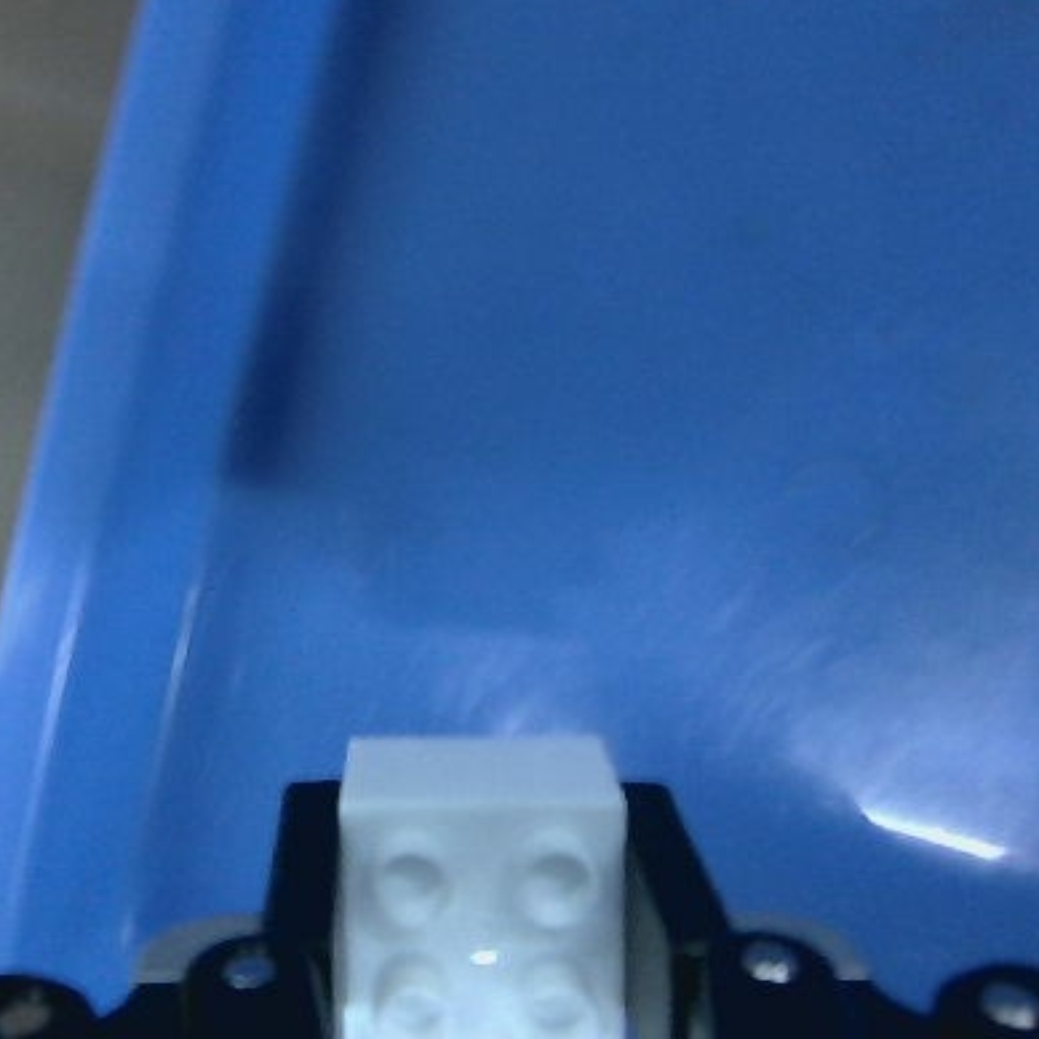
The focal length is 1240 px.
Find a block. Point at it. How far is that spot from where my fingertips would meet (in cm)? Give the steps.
Where the fingertips would meet: pixel (486, 847), depth ~ 16.0 cm
Block: pixel (482, 845), depth ~ 13.4 cm
Forward = object depth - fingertip depth = 13.4 - 16.0 = -2.6 cm
Right of the fingertips ~ -0.2 cm
Down from the fingertips ~ -1.0 cm
Distance = sqrt(forward**2 + right**2 + down**2) = sqrt((-2.6)**2 + (-0.2)**2 + (-1.0)**2) = 2.8 cm
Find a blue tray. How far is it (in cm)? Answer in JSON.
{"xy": [655, 311], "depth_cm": 21.3}
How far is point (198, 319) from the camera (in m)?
0.22
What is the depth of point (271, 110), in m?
0.22
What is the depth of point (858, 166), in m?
0.21
